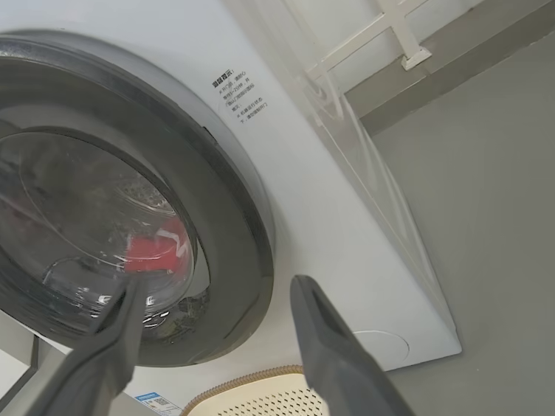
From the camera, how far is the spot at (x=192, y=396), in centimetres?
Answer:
Roughly 62.5cm.
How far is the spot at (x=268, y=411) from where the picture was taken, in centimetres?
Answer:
Roughly 54.1cm.
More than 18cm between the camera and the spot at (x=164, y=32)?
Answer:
Yes.
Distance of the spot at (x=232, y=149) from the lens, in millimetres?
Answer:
Roughly 322mm.
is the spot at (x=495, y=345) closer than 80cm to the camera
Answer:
Yes.
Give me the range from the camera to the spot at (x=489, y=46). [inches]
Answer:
Roughly 38.0in.
